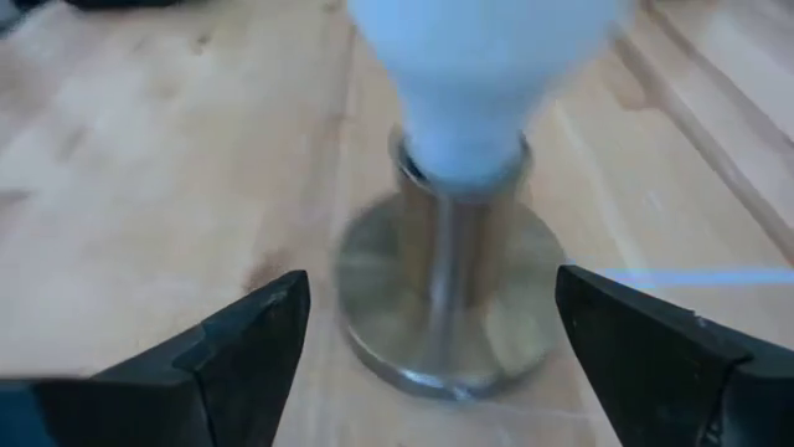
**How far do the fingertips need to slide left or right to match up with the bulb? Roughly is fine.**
1 centimeter to the right

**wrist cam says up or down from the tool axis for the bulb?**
up

